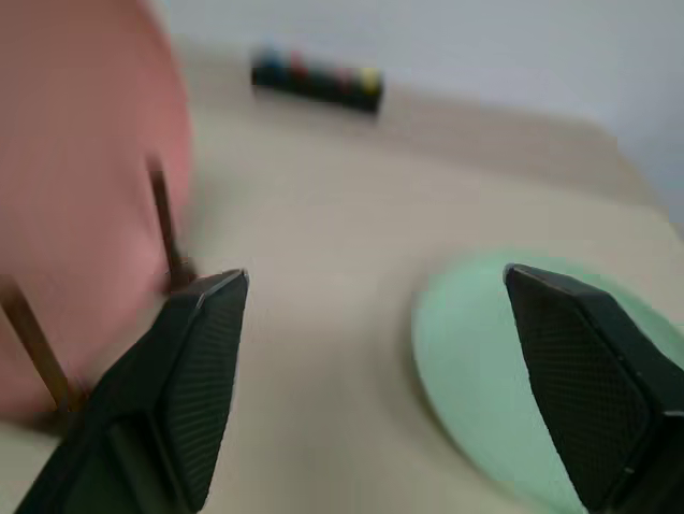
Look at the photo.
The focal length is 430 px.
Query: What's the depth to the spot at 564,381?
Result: Roughly 0.076 meters from the viewpoint.
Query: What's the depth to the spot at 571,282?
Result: Roughly 0.082 meters from the viewpoint.
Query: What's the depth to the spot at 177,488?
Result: Roughly 0.064 meters from the viewpoint.
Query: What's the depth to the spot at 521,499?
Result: Roughly 0.200 meters from the viewpoint.
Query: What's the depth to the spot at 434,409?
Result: Roughly 0.231 meters from the viewpoint.
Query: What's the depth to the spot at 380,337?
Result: Roughly 0.260 meters from the viewpoint.
